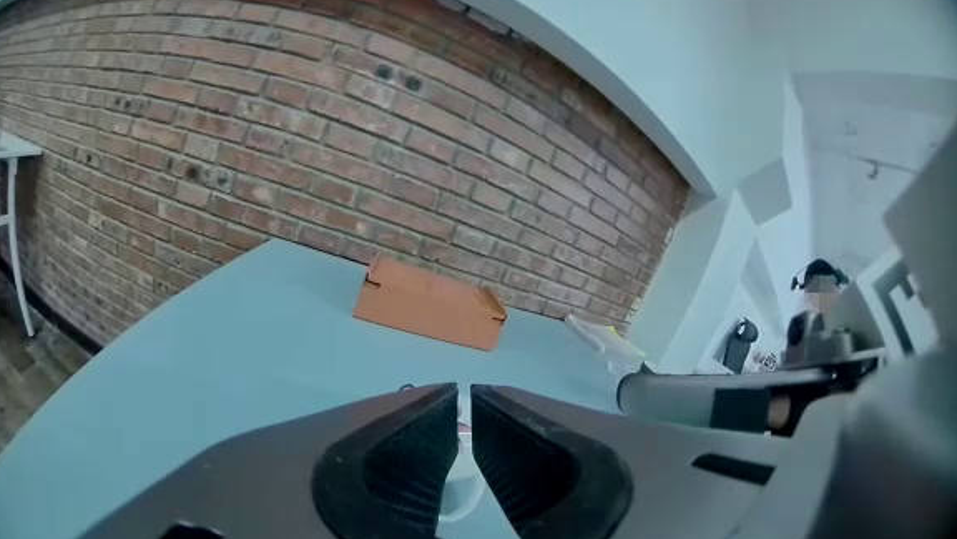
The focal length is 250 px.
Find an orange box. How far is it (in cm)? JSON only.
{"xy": [401, 295], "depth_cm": 36.3}
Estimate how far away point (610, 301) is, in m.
0.832
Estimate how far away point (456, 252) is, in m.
0.631
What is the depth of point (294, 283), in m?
0.374
